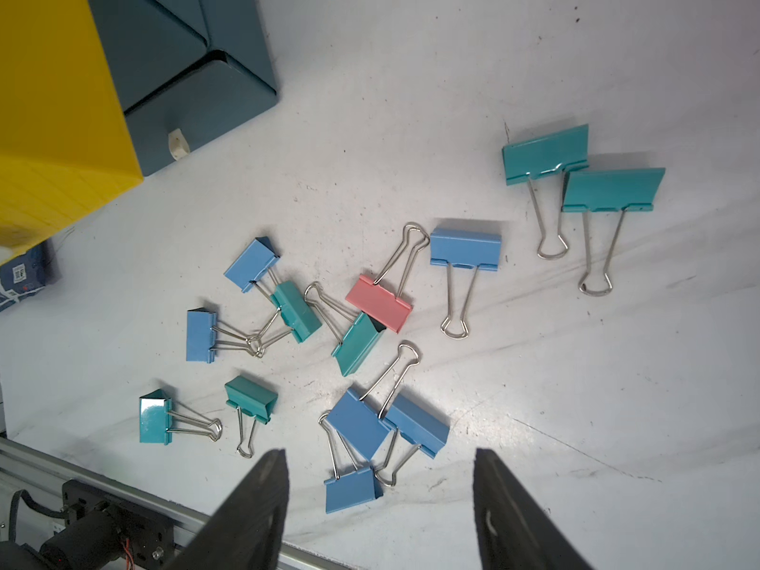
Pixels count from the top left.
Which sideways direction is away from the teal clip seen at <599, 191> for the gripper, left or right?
left
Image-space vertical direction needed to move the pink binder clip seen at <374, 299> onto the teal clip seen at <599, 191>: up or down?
up
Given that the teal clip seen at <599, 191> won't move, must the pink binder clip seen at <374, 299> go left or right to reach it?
right
